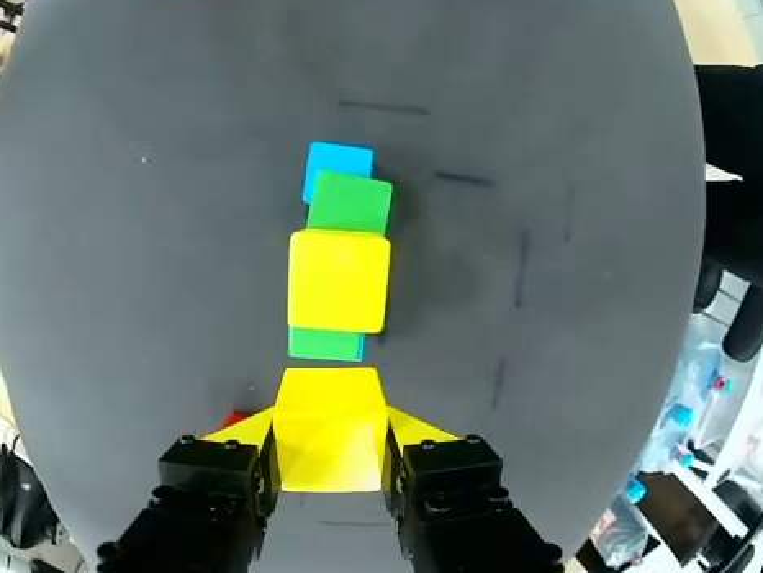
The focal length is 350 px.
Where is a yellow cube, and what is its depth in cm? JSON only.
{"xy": [338, 269], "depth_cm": 10.5}
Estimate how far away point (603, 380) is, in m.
0.209
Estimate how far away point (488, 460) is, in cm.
6.5
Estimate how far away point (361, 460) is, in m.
0.088
